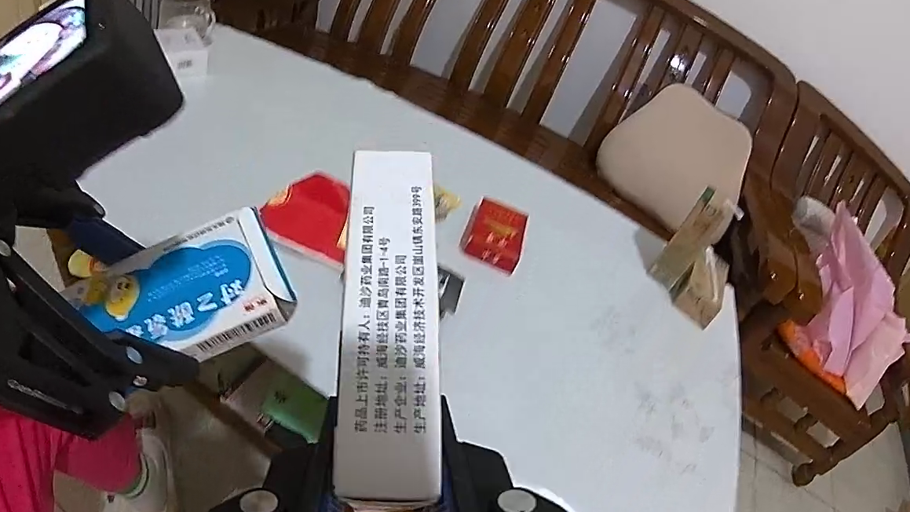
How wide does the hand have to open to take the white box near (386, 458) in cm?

The real-world width of the white box near (386, 458) is close to 1.9 centimeters.

